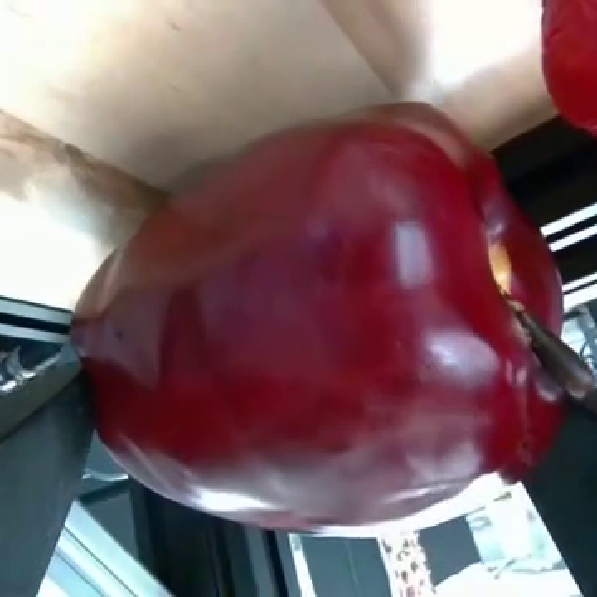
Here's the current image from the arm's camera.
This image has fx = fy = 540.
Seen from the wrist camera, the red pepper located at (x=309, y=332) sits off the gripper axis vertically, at 25 mm up.
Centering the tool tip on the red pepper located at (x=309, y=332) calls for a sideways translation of 4 mm to the left.
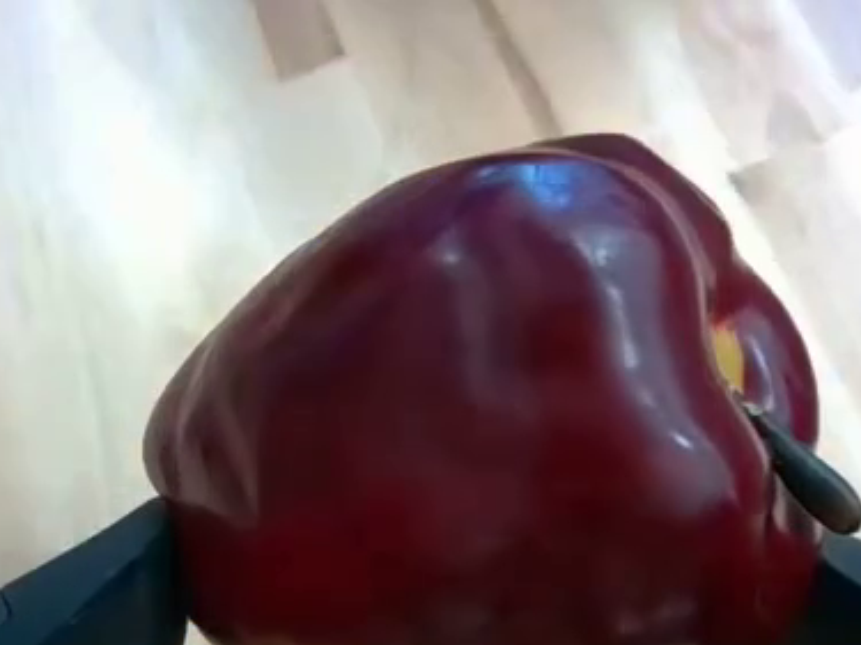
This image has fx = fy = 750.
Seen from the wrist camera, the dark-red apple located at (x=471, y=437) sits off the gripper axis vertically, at 29 mm up.
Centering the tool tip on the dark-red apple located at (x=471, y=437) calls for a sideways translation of 4 mm to the left.
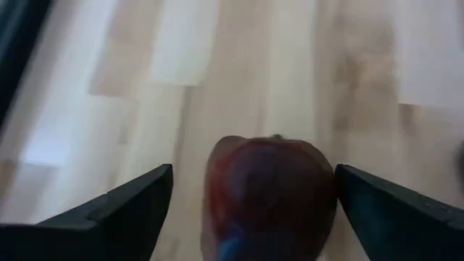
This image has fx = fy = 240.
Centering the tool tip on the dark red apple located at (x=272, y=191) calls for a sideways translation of 5 mm to the right.
